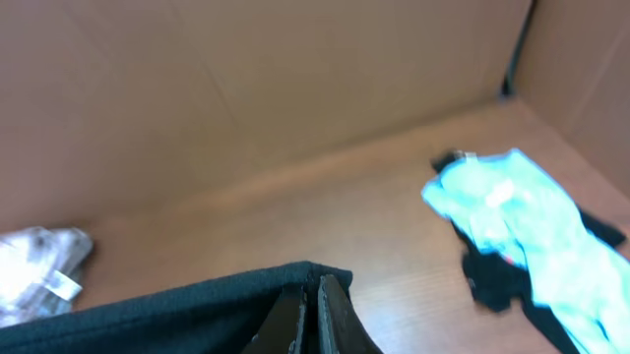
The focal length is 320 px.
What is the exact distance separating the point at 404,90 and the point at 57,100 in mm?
698

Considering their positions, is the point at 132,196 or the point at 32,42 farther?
the point at 132,196

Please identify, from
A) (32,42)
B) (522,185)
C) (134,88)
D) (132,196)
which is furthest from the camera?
(132,196)

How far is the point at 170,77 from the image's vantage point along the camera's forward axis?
0.588 meters

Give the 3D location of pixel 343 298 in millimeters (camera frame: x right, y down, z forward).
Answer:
(7, 29, 76)

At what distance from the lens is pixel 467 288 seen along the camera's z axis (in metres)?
0.562

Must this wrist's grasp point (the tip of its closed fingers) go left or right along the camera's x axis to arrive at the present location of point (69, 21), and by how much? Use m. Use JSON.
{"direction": "left", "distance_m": 0.367}

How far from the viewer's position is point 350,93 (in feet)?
2.338

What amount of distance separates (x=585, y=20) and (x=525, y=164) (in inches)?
11.04

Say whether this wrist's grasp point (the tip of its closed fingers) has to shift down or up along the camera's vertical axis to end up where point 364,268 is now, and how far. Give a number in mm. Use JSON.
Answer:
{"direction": "down", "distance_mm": 149}

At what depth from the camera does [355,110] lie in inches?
29.66

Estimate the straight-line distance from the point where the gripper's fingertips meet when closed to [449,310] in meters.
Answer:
0.548

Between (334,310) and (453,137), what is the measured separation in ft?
2.598

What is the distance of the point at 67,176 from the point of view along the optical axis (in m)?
0.720

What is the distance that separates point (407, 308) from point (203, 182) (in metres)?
0.570

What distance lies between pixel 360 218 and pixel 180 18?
50.7 cm

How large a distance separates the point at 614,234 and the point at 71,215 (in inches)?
46.93

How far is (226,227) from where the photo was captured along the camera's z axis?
0.768 metres

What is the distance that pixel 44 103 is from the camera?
22.59 inches

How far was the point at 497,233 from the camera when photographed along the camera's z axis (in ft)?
1.881

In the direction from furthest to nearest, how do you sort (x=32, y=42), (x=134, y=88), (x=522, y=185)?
(x=522, y=185), (x=134, y=88), (x=32, y=42)

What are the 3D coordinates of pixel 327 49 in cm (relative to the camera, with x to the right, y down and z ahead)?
(2.9, -24.4, 61.5)

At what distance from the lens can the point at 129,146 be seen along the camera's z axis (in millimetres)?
691

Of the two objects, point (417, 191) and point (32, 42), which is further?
point (417, 191)

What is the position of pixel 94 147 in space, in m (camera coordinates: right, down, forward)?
(-0.463, -0.059, 0.675)

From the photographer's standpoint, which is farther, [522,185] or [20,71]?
[522,185]

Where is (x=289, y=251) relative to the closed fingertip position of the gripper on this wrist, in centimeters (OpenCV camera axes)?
(-4.8, 12.8, 59.4)
